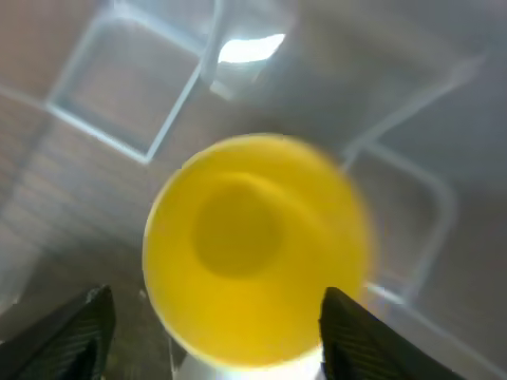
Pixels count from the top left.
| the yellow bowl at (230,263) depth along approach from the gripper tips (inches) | 3.3 |
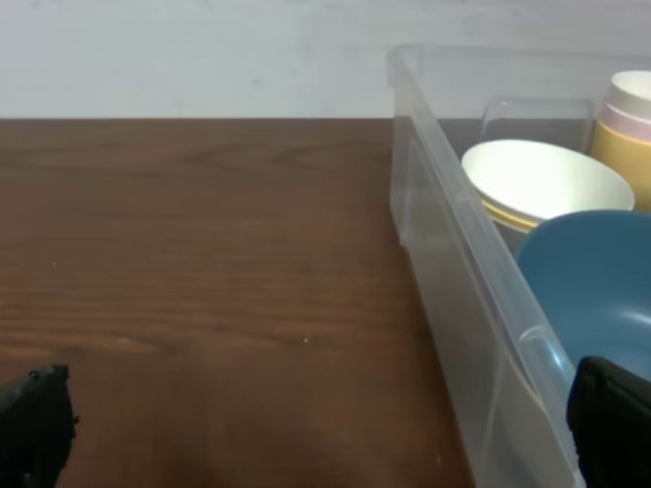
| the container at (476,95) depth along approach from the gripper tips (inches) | 14.0 |
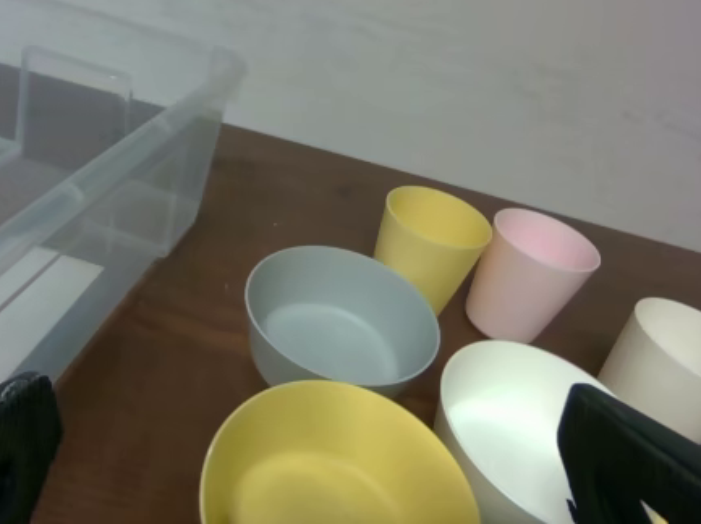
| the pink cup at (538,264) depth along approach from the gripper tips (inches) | 9.2 |
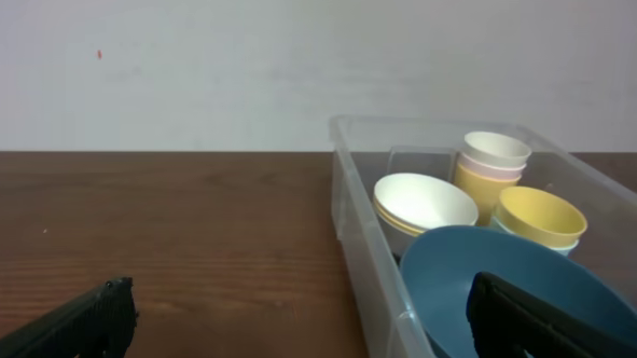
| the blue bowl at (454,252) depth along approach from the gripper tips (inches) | 7.3 |
